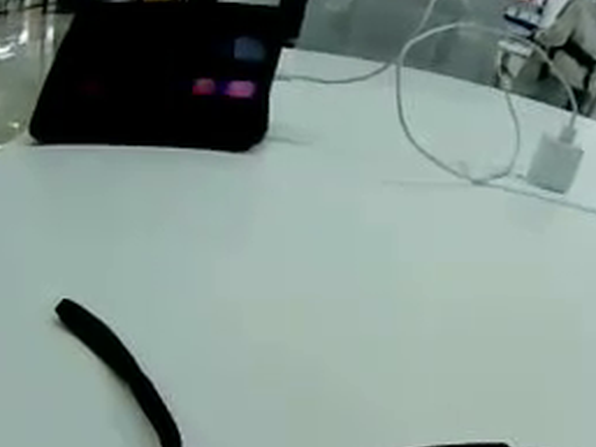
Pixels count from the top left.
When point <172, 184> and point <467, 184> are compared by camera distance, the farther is point <467, 184>.
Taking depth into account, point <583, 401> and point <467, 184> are 27.1 cm apart.
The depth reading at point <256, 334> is 23.3 cm.
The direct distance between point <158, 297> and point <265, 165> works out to 19.3 cm.
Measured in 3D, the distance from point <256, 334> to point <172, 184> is 18.5 cm.
